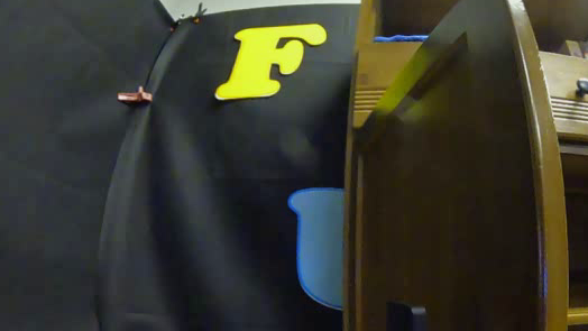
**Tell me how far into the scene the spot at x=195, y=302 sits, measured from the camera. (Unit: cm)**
78.6cm

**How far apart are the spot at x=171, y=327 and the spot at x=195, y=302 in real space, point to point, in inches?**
3.8in

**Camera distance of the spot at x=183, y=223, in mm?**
872mm

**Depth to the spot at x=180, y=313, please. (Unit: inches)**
30.5in

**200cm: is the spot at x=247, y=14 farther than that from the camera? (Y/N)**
N

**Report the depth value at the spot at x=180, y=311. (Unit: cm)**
77.8cm

